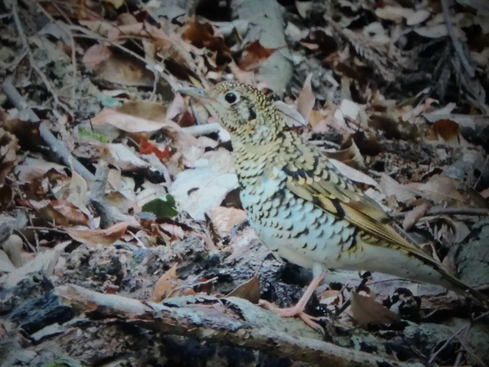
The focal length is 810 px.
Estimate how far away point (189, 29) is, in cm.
67.1
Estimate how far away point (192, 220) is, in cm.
61.2
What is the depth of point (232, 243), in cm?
62.3
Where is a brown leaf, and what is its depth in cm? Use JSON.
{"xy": [133, 121], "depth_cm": 64.0}
